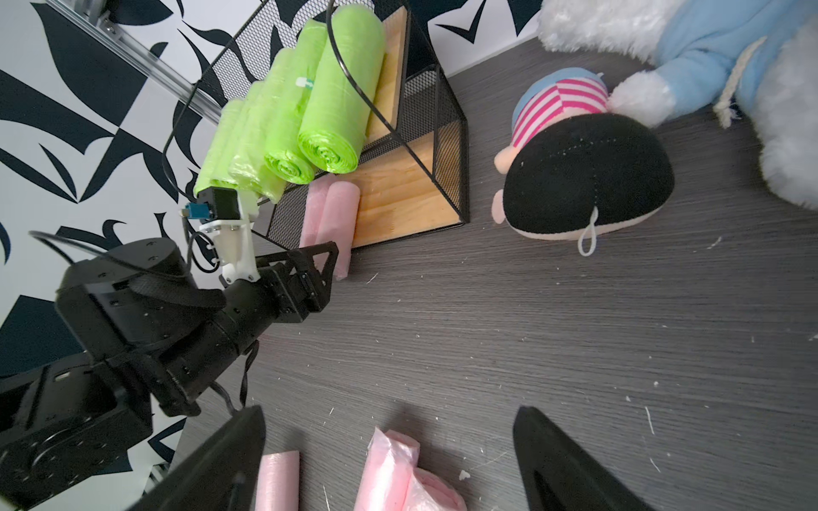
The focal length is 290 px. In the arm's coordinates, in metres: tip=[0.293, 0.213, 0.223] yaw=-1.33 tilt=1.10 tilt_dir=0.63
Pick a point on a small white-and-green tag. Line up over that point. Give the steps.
Small white-and-green tag: at (303, 82)
Going straight down, the gripper lands at: (542, 426)
Gap right in the picture ≈ -0.097 m
Gap up in the picture ≈ 0.255 m
Picture right, in the arm's axes = (cos(yaw), sin(yaw)) = (cos(-1.33), sin(-1.33)) = (0.238, -0.971)
Picture up, in the arm's axes = (-sin(yaw), cos(yaw)) = (0.971, 0.238)
Move = gap right * picture right + gap up * picture up = -0.097 * (0.238, -0.971) + 0.255 * (0.971, 0.238) = (0.225, 0.155) m
New position = tip + move = (0.293, 0.213) + (0.225, 0.155) = (0.518, 0.368) m
Distance to move = sqrt(0.225^2 + 0.155^2) = 0.273 m
Lined up before moving (within 0.02 m)? 0.273 >= 0.02, so no
